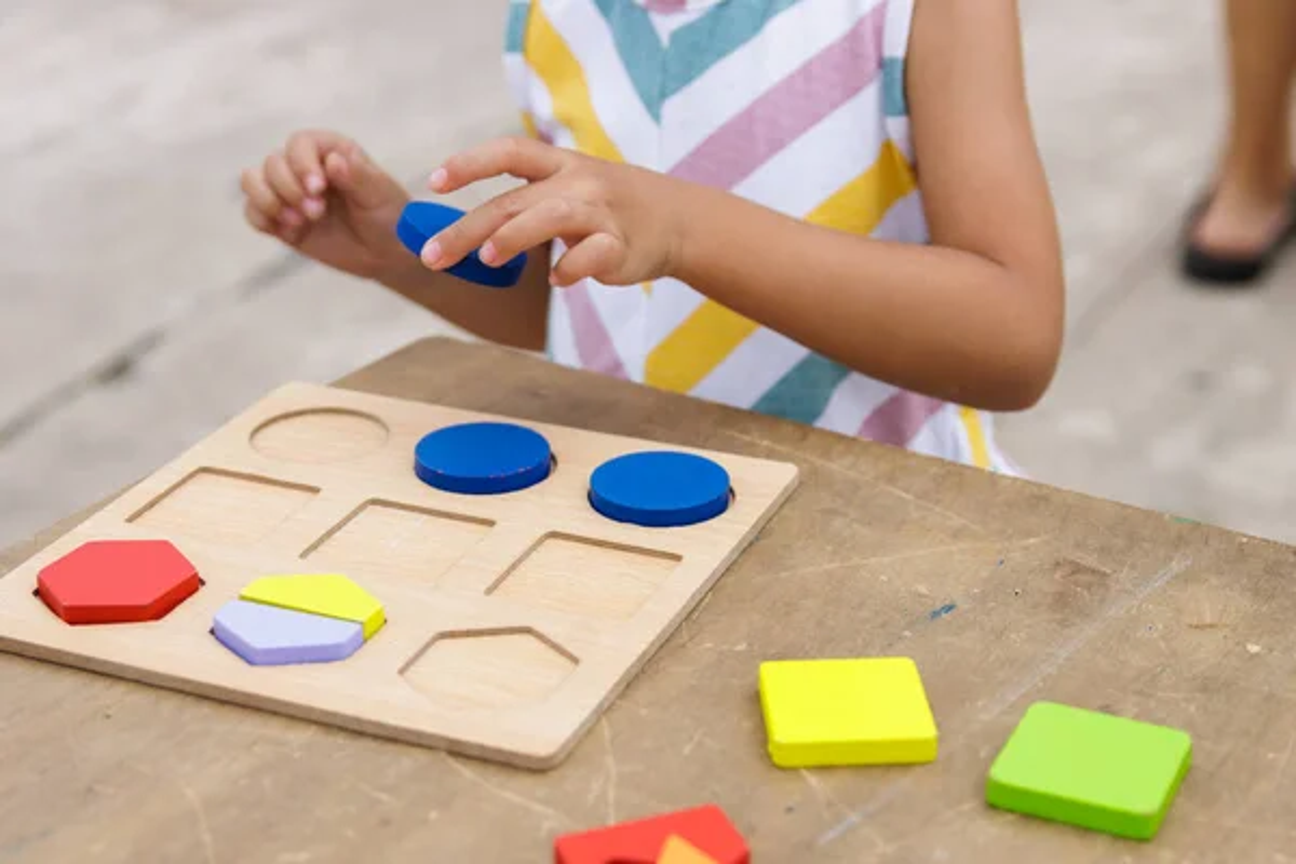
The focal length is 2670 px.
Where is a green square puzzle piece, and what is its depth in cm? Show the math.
Location: (1089, 770)
Opposite edges: (992, 765), (1182, 776)
Apparent span = √((1182 − 992)² + (776 − 765)²) = 190 px
True span ≈ 6.4 cm
Distance from the camera = focal length × true span ÷ apparent span = 2670 × 6.4 ÷ 190 = 89.9 cm
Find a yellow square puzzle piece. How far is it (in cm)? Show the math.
Location: (845, 713)
Opposite edges: (761, 707), (934, 718)
Apparent span = √((934 − 761)² + (718 − 707)²) = 173 px
True span ≈ 6.0 cm
Distance from the camera = focal length × true span ÷ apparent span = 2670 × 6.0 ÷ 173 = 92.6 cm
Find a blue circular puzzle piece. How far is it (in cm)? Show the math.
Location: (659, 489)
Opposite edges: (590, 489), (729, 489)
Apparent span = 729 − 590 = 139 px
True span ≈ 5.5 cm
Distance from the camera = focal length × true span ÷ apparent span = 2670 × 5.5 ÷ 139 = 105.6 cm
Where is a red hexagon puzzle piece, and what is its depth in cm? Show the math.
Location: (117, 582)
Opposite edges: (37, 590), (197, 573)
Apparent span = √((197 − 37)² + (590 − 573)²) = 161 px
True span ≈ 6.0 cm
Distance from the camera = focal length × true span ÷ apparent span = 2670 × 6.0 ÷ 161 = 99.5 cm
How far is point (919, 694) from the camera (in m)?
0.94
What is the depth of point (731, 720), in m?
0.94
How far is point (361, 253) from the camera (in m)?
1.34
